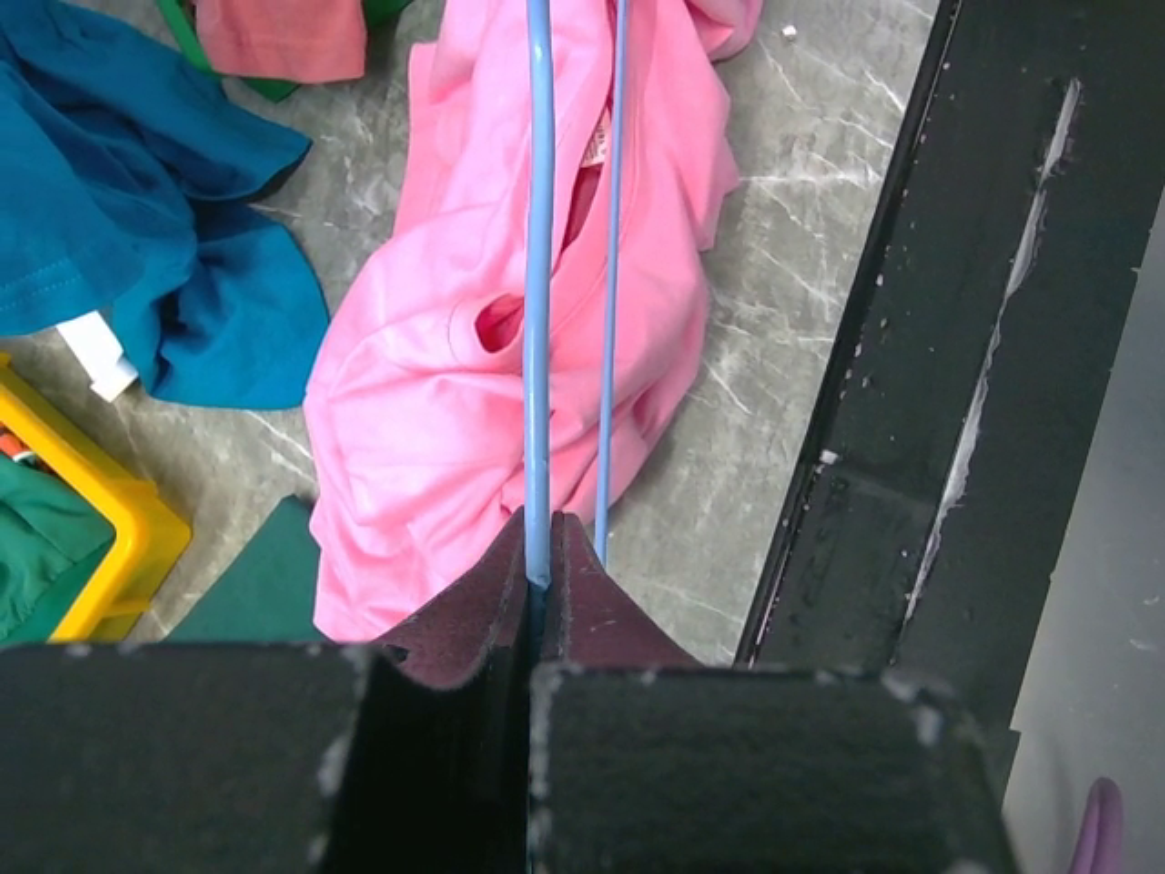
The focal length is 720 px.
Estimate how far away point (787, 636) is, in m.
0.361
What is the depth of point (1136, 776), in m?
0.325
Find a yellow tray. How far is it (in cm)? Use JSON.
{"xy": [151, 536], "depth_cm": 39.3}
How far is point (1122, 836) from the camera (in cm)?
32.3
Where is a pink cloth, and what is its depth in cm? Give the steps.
Pixel: (297, 40)
Endpoints: (199, 41), (364, 41)
Span in the image = 364 − 199 = 165 px
Real span ≈ 9.0 cm
Depth = focal length × real span / span in the image = 720 × 9.0 / 165 = 39.3 cm
